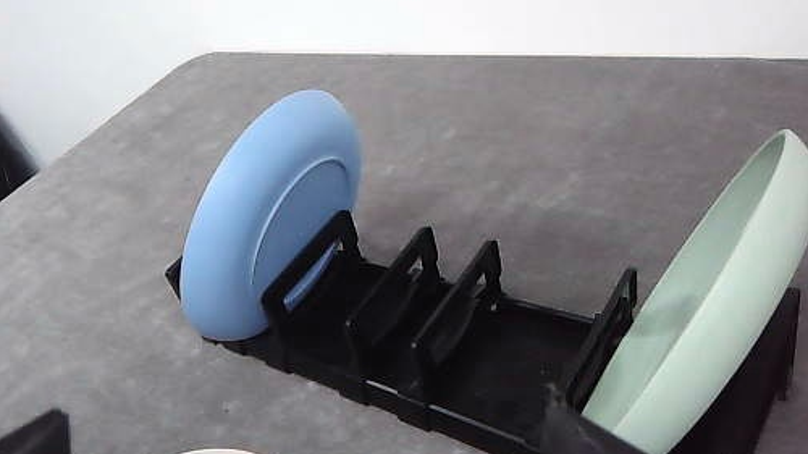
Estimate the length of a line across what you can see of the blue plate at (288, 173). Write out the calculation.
Actual size ≈ 18.3 cm
Opposite edges: (189, 319), (342, 107)
Size in pixels = sqrt((342 - 189)^2 + (319 - 107)^2) = 261 px
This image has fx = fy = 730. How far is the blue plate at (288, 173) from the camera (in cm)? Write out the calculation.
Distance = focal length * actual size / size in pixels = 730 * 18.3 / 261 = 51.2 cm
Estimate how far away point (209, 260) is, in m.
0.464
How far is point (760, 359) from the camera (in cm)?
36.2
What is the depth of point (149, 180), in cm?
87.5
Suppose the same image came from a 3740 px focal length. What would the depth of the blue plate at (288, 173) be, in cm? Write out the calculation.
Distance = focal length * actual size / size in pixels = 3740 * 18.3 / 261 = 262.2 cm
